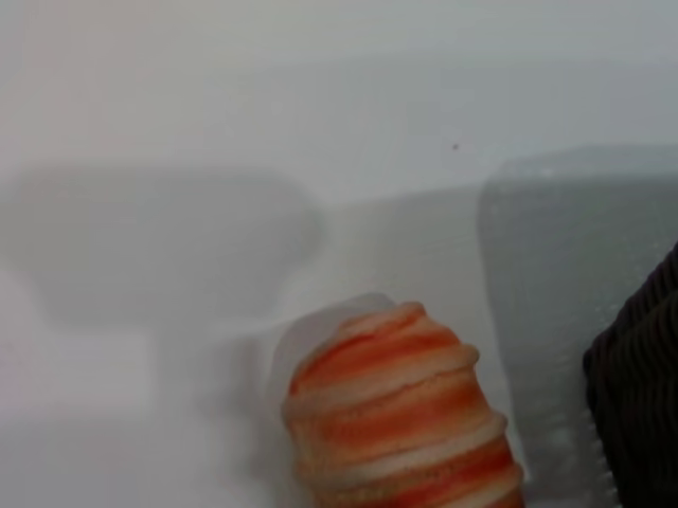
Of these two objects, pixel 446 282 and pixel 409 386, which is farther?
pixel 446 282

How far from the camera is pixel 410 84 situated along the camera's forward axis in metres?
0.226

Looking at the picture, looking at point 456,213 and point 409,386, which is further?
point 456,213

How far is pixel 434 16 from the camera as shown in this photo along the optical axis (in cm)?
23.3

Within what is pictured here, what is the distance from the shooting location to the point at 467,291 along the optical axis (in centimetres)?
21.0

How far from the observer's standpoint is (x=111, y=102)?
21.0cm

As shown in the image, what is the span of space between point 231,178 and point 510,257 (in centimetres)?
9.5

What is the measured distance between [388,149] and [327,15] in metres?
0.053

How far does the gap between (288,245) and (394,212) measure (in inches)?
1.46

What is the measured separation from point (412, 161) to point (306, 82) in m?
0.045

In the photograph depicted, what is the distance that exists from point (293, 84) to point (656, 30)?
0.459 feet

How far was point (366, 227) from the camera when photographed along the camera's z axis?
0.692ft

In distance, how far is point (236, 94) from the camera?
216 millimetres

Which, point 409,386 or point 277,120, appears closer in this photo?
point 409,386

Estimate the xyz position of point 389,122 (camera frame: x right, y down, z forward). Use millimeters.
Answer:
(20, -46, 221)

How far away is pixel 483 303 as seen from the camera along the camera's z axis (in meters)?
0.209

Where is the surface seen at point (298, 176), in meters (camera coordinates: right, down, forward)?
(-0.011, -0.027, 0.212)

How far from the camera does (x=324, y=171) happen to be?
21.4 centimetres

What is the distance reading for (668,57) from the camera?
24.3 cm

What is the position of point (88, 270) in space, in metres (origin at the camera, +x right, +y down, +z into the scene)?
(-0.074, 0.004, 0.197)

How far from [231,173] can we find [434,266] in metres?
0.073
